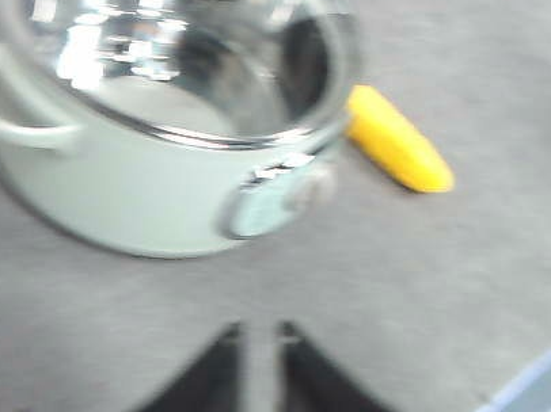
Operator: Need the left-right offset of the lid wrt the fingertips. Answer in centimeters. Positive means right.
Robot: -5.5
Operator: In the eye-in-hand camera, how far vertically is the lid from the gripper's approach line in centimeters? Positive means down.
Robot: -2.1
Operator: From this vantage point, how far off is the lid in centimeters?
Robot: 50.8
